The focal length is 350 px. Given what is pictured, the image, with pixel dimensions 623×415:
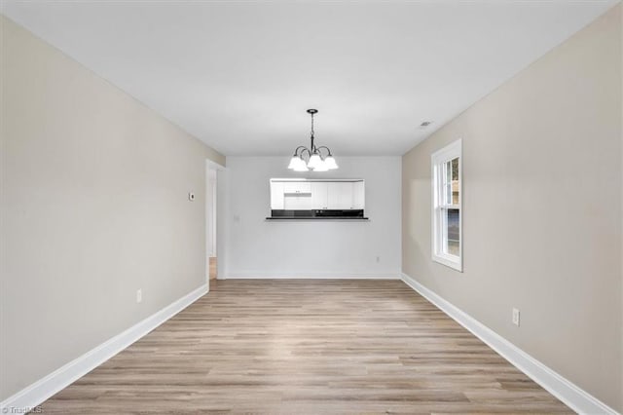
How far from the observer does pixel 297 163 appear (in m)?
4.09

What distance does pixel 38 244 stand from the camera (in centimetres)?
226

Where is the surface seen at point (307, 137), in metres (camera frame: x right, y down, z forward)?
(-0.06, -1.02, 5.18)

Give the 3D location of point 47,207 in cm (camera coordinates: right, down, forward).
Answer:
(-175, 0, 233)

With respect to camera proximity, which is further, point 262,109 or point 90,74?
point 262,109

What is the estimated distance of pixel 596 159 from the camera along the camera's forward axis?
2092mm

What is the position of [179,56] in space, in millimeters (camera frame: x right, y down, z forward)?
(-944, -1083, 2518)

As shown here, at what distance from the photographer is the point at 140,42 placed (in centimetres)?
233

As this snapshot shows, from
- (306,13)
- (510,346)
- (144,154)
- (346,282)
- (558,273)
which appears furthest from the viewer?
(346,282)

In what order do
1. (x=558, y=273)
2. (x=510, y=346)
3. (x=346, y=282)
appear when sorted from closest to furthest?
(x=558, y=273) < (x=510, y=346) < (x=346, y=282)

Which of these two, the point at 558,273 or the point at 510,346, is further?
the point at 510,346

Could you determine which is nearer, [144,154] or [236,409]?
[236,409]

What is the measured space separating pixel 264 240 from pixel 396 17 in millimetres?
5237

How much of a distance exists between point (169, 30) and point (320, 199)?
473 cm

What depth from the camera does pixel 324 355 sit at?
121 inches

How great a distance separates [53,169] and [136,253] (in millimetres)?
1303

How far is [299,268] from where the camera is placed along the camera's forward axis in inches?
267

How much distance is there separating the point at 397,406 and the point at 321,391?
20.4 inches

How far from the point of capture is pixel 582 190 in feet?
7.19

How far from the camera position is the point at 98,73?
9.30ft

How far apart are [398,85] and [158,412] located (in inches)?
121

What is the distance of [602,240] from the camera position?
6.72 feet

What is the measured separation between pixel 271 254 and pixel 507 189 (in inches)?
181
